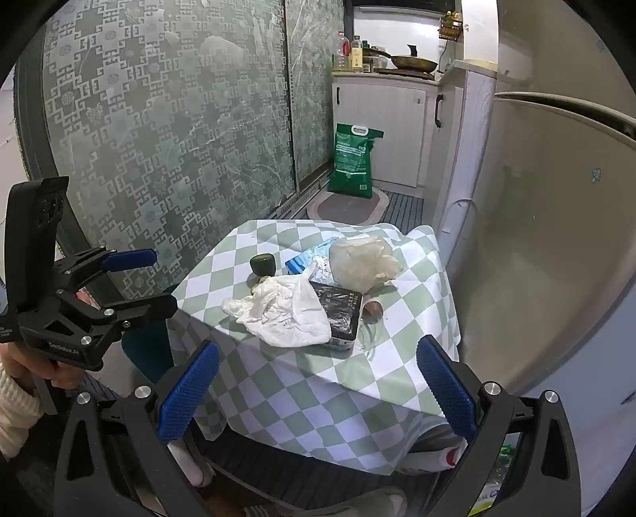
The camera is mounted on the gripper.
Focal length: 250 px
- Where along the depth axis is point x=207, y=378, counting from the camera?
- 0.092 m.
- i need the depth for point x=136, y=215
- 0.436 m.
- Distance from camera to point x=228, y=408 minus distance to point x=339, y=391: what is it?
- 0.069 m.
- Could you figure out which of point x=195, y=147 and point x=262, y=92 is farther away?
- Point x=262, y=92.
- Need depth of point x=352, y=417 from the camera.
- 0.184 m.
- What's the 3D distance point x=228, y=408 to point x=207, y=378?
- 0.201 m.
